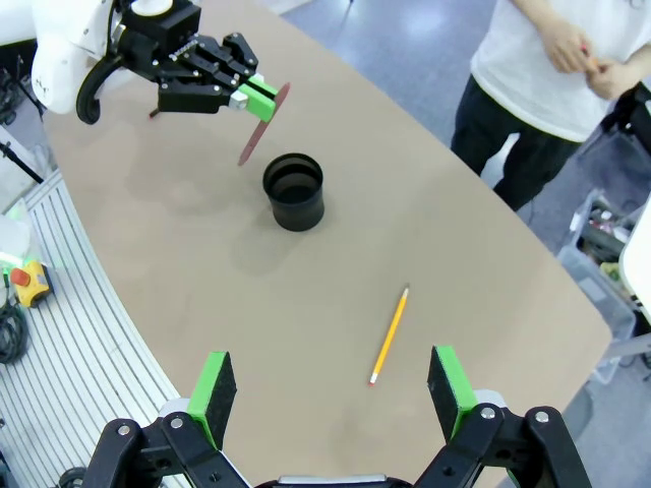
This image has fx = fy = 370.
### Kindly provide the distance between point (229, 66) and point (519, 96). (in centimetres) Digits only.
66.5

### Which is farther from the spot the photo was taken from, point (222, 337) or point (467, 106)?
point (467, 106)

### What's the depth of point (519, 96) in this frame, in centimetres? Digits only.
69.3

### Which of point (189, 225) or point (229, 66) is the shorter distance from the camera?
point (229, 66)

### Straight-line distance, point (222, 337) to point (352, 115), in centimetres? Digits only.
44.1

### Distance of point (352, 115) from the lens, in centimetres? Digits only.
64.1

